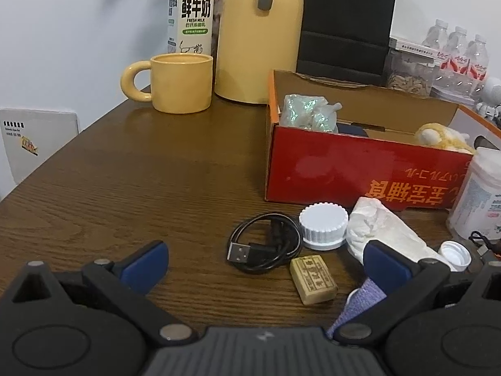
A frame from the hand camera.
### Which of the round white ribbed lid or the shiny crinkled packet seen at (309, 112) sits with a smaller gap to the image's lower border?
A. the shiny crinkled packet
B. the round white ribbed lid
B

### Of the two sideways gaps around the open red cardboard box seen at (350, 172), is the gap to the left border the larger one?
A. yes
B. no
A

### In a depth map from this camera where larger values mean farther, would the yellow plush toy have a smaller value than the round white ribbed lid?
A. yes
B. no
B

### After turning the image a quarter turn counterclockwise, would the yellow ceramic mug sit below or above the yellow plush toy?
A. below
B. above
A

### Sweeping the yellow plush toy farther from the round white ribbed lid: fingers go on which side of the yellow plush toy, left or right, in the camera view?
A. right
B. left
B

